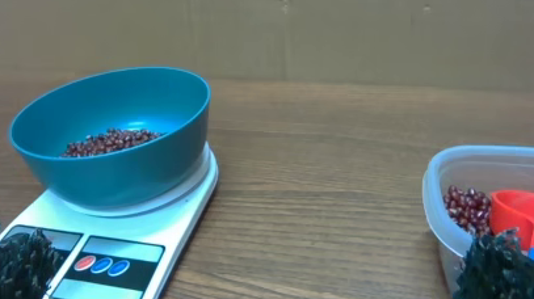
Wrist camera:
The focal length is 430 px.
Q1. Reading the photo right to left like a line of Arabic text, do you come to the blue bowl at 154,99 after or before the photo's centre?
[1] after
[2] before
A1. 1

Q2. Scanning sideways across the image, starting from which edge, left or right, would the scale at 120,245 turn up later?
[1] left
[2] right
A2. 2

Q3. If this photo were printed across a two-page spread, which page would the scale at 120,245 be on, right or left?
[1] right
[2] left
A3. 2

